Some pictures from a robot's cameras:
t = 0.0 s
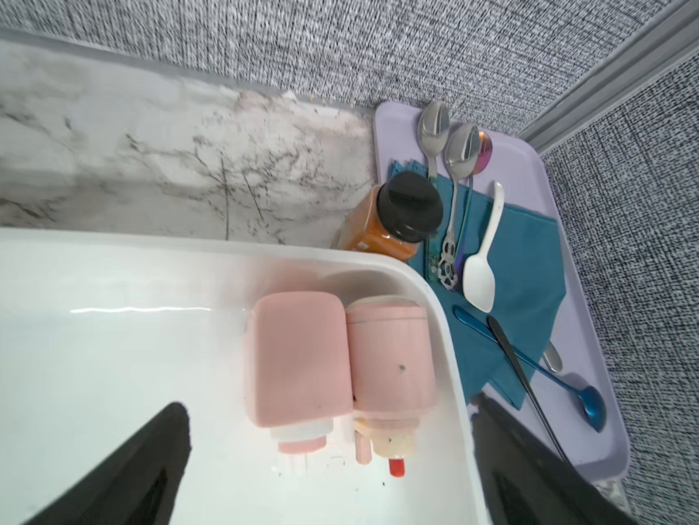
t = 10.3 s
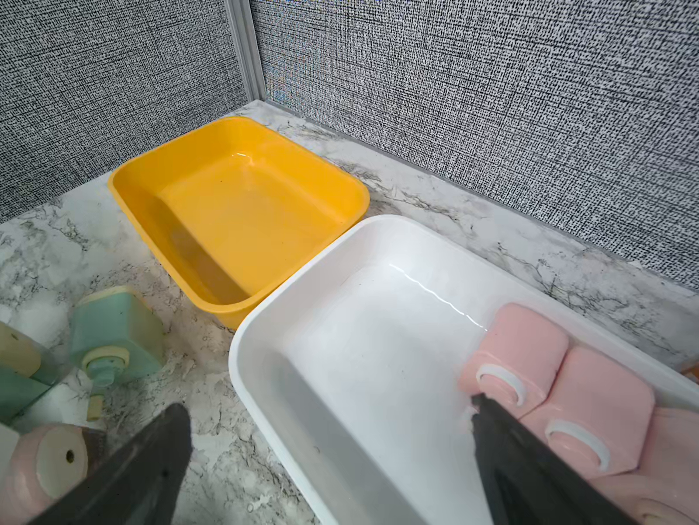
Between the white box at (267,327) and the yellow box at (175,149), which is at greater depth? yellow box
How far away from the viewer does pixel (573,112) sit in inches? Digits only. 15.7
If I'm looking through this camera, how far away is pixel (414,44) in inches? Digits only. 19.0
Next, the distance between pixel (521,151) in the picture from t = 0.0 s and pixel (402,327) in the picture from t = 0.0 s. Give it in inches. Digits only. 15.8
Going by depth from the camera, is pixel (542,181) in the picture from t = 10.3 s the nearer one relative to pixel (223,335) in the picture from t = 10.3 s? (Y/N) N
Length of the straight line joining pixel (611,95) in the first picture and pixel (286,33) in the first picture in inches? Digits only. 16.5
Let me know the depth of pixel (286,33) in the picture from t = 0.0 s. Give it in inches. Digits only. 11.6
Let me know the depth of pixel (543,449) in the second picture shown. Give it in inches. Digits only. 3.0
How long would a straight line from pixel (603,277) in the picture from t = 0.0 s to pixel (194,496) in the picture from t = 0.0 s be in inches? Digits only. 20.2
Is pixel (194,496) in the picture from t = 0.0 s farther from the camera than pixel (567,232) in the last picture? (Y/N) N
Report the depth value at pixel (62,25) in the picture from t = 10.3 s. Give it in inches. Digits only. 18.4
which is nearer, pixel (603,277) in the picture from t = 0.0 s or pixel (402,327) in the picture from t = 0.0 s pixel (402,327) in the picture from t = 0.0 s
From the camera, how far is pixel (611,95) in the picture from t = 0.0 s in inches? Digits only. 15.8
